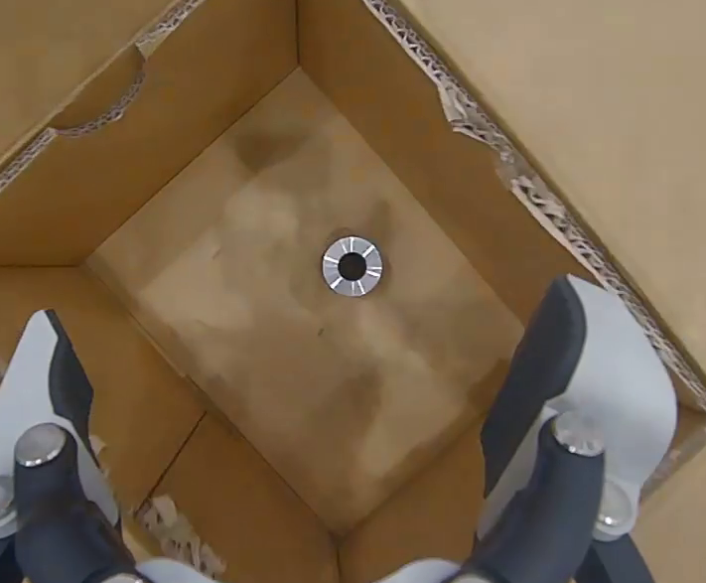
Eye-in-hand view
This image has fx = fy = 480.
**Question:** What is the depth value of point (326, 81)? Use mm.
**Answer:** 320 mm

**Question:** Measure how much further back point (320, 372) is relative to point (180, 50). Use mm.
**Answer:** 151 mm

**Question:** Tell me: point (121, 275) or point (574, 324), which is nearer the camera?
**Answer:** point (574, 324)

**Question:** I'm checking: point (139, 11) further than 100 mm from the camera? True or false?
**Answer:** true

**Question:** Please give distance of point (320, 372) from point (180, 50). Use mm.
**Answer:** 239 mm

